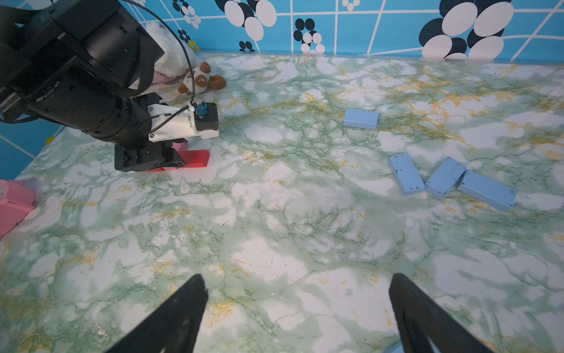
The surface at 315,239 to the surface at 58,275, how far? Round it. Answer: 41 cm.
Checking: how far is the surface at 259,180 from my camera right now? Round it. Answer: 35 cm.
Find the depth of the surface at 58,275. Round it. Answer: 31 cm.
Who's farther from the camera here, the surface at 176,33 or the surface at 126,153? Answer: The surface at 176,33.
How far from the camera would you say the surface at 418,200 is? Round it. Answer: 30 cm.
Need the farther of the surface at 315,239 and the surface at 198,213 from the camera. Answer: The surface at 198,213.
Determine the distance from the surface at 176,33 to the surface at 259,180. Round it. Answer: 58 cm.
Can you measure the surface at 126,153 to the surface at 418,200? Round it. Answer: 44 cm.
